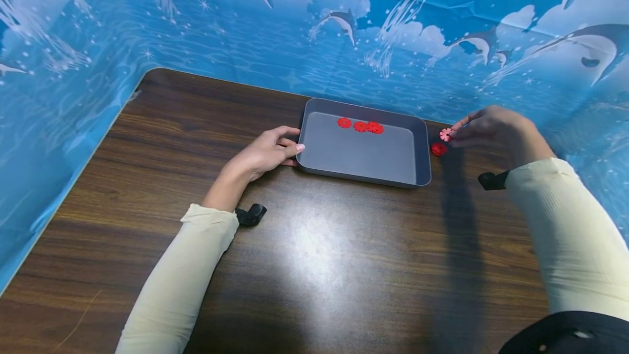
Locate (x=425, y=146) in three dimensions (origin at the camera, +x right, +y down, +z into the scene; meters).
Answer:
(0.235, -0.075, 0.528)

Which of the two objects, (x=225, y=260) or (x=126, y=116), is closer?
(x=225, y=260)

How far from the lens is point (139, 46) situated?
450 millimetres

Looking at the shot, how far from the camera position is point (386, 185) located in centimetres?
47.6

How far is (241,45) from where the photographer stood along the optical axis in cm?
43.3

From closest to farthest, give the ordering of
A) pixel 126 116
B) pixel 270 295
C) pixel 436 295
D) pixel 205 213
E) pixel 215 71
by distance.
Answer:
pixel 205 213 < pixel 270 295 < pixel 436 295 < pixel 126 116 < pixel 215 71

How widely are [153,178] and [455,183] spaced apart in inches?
23.30

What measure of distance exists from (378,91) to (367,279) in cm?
41.7

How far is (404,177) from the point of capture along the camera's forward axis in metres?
0.487

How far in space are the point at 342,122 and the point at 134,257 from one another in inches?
18.02

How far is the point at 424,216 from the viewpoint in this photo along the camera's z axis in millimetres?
463

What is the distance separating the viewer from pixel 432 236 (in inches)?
17.56

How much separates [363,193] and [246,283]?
0.267 metres

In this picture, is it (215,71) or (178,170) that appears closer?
(178,170)

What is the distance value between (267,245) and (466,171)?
45.8 centimetres

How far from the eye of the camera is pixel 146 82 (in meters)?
0.491

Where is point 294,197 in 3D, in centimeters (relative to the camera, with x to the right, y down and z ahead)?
(-5.1, 4.4, 43.1)

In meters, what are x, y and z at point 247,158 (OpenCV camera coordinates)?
(-0.111, -0.029, 0.346)

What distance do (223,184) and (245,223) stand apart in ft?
0.273

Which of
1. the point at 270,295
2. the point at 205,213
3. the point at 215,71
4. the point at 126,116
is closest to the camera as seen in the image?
the point at 205,213

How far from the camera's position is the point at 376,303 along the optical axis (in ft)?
1.255

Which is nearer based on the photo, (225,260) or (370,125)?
(225,260)

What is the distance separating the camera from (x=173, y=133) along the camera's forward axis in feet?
1.480
